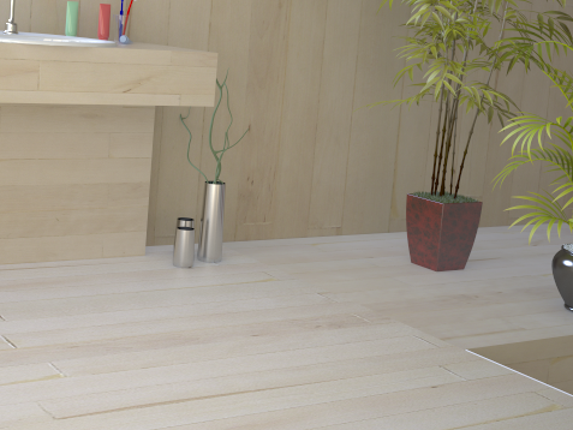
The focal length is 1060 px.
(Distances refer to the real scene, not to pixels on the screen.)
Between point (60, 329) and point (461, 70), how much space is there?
190 cm

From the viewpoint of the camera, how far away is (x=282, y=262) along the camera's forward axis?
400 centimetres

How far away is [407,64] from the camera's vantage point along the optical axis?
4617mm

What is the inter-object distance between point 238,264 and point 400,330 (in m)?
0.82

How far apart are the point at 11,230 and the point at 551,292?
6.31 ft

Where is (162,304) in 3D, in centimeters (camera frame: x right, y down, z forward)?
(-38, 28, 329)

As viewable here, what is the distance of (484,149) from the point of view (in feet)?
16.4

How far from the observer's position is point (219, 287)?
3555 mm

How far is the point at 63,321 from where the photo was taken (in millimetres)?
3023

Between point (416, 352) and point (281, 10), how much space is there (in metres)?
1.67

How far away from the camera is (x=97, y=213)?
12.3ft

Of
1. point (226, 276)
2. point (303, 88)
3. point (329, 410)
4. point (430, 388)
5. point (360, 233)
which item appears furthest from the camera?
point (360, 233)

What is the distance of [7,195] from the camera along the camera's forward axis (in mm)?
3526

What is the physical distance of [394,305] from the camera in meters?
3.55

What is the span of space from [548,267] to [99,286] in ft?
6.16

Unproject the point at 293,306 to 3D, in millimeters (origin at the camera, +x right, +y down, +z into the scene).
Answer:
(19, 289, 3416)

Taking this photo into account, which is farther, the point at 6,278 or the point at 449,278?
the point at 449,278

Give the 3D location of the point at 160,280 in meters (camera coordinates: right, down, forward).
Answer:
(-0.42, 0.22, 3.57)

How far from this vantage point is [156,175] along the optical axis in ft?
13.1

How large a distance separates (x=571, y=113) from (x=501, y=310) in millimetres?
1954

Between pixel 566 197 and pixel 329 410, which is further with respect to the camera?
pixel 566 197

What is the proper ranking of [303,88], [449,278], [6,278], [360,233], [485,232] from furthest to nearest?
1. [485,232]
2. [360,233]
3. [303,88]
4. [449,278]
5. [6,278]

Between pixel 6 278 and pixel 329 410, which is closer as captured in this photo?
pixel 329 410
